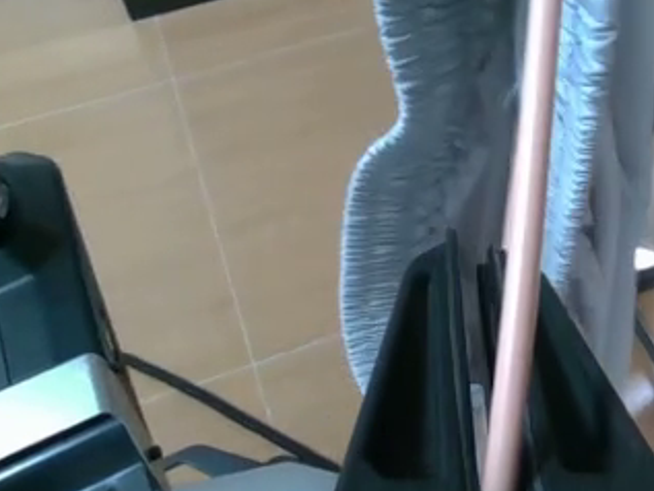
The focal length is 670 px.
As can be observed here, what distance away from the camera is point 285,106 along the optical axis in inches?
61.67

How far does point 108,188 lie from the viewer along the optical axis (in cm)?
152.9

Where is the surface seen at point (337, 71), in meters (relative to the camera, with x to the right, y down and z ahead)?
(0.030, -0.404, 1.599)

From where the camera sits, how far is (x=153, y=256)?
1412 millimetres

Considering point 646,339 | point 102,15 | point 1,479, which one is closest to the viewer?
point 1,479

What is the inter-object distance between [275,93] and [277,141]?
0.468ft

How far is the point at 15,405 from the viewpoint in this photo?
469 millimetres

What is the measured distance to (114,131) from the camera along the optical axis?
63.68 inches

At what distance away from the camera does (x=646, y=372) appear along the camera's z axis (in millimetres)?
1105

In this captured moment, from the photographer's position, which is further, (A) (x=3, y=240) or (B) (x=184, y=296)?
(B) (x=184, y=296)

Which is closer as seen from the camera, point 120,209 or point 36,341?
point 36,341

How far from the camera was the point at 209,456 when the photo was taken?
0.91m

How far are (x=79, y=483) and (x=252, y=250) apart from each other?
0.93 meters

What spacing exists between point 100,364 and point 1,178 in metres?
0.18

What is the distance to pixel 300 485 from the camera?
818 mm

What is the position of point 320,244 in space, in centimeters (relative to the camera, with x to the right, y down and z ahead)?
(-0.8, -0.1, 135.3)

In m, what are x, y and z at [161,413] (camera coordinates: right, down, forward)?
(-0.287, 0.299, 1.211)

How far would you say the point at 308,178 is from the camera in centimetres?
144.6

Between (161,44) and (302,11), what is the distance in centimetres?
35.4

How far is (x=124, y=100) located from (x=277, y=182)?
466 millimetres

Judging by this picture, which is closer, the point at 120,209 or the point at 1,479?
the point at 1,479

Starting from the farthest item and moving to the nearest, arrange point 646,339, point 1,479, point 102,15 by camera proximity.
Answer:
1. point 102,15
2. point 646,339
3. point 1,479
